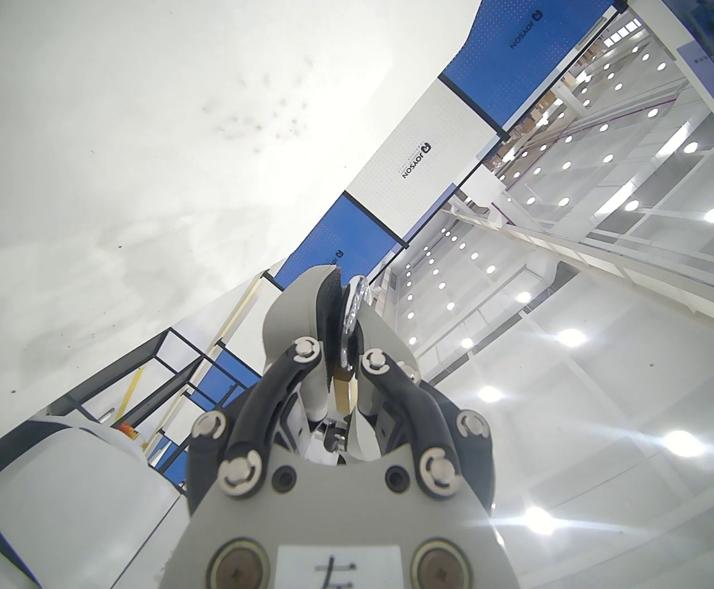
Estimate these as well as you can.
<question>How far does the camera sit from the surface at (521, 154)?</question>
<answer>about 37.6 ft</answer>
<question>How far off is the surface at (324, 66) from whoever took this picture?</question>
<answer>about 0.6 ft</answer>
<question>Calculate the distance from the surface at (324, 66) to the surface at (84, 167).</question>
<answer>about 0.5 ft</answer>
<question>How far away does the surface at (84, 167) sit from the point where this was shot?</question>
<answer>about 0.3 ft</answer>
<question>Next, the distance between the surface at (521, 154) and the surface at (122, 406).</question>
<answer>about 50.1 ft</answer>
